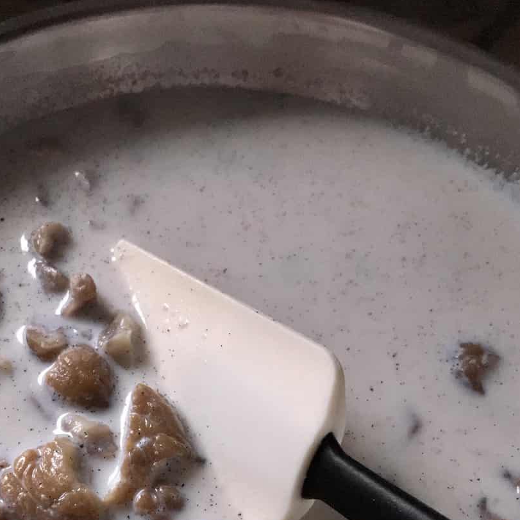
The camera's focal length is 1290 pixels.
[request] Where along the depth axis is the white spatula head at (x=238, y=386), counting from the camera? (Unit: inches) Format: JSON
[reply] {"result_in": 11.4}
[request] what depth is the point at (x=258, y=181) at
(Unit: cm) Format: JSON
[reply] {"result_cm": 33.5}
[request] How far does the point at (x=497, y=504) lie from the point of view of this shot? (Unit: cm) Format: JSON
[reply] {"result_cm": 28.7}
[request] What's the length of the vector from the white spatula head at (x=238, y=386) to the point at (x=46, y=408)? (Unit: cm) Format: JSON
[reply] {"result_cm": 4.4}
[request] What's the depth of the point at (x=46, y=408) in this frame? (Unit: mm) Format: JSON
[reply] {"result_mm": 295}
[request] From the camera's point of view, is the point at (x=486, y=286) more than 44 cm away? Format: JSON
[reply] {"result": false}
